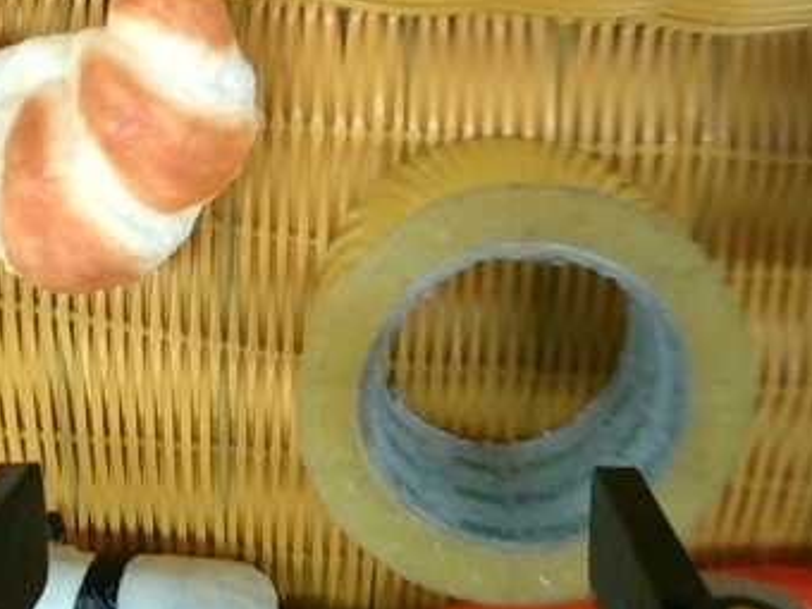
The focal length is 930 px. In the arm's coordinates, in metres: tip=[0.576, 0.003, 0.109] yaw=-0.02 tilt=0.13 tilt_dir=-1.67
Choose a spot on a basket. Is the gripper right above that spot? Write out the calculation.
Basket: pixel (693, 22)
Where the gripper would land: (334, 377)
Gap right in the picture ~ 0.094 m
Gap up in the picture ~ 0.080 m
Picture right, in the arm's axes = (cos(yaw), sin(yaw)) = (cos(-0.02), sin(-0.02)) = (1.000, -0.020)
Picture up, in the arm's axes = (-sin(yaw), cos(yaw)) = (0.020, 1.000)
Move = gap right * picture right + gap up * picture up = 0.094 * (1.000, -0.020) + 0.080 * (0.020, 1.000) = (0.096, 0.078) m
Goal = tip + move = (0.576, 0.003) + (0.096, 0.078) = (0.672, 0.081) m
Length of the move = sqrt(0.096**2 + 0.078**2) = 0.124 m
Lined up (within 0.02 m)? 0.124 >= 0.02, so no
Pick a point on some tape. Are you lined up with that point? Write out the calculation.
Tape: pixel (471, 519)
Where the gripper would land: (334, 377)
Gap right in the picture ~ 0.035 m
Gap up in the picture ~ -0.045 m
Picture right, in the arm's axes = (cos(yaw), sin(yaw)) = (cos(-0.02), sin(-0.02)) = (1.000, -0.020)
Picture up, in the arm's axes = (-sin(yaw), cos(yaw)) = (0.020, 1.000)
Move = gap right * picture right + gap up * picture up = 0.035 * (1.000, -0.020) + (-0.045) * (0.020, 1.000) = (0.034, -0.046) m
Goal = tip + move = (0.576, 0.003) + (0.034, -0.046) = (0.610, -0.043) m
Length of the move = sqrt(0.034**2 + (-0.046)**2) = 0.057 m
Lined up (within 0.02 m)? 0.057 >= 0.02, so no
